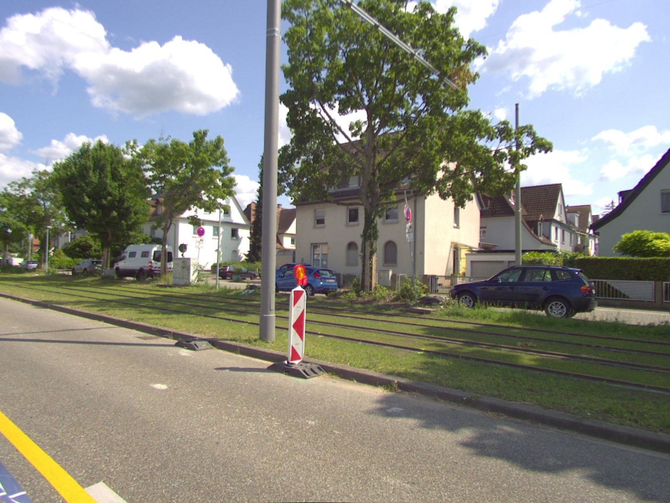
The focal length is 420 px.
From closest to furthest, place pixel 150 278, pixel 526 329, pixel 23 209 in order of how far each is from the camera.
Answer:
pixel 526 329
pixel 150 278
pixel 23 209

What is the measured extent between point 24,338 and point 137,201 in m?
26.5

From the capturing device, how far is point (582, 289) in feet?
42.1

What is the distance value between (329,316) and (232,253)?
43.5 metres

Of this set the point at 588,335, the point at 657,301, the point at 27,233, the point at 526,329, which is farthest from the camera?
the point at 27,233

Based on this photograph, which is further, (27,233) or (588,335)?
(27,233)

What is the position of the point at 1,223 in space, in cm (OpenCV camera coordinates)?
(-4391, -360, 5289)

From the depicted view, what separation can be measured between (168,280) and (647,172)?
91.1 ft

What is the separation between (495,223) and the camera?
41.6m

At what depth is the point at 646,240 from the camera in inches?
767

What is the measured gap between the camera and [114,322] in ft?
34.0

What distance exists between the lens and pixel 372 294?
17.2 meters

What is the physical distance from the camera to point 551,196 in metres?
45.5

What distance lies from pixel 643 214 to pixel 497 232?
1829cm

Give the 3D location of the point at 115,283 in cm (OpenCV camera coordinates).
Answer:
(-1509, 217, 2803)

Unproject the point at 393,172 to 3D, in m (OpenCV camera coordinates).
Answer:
(2.30, -3.03, 16.61)

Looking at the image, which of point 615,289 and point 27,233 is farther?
point 27,233

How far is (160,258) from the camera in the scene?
27.7 m

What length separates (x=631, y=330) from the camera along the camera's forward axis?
1045cm

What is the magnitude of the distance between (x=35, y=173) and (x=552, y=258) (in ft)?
161

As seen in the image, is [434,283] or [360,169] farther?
[434,283]

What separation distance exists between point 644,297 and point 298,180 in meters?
15.8

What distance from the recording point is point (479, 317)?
1265cm
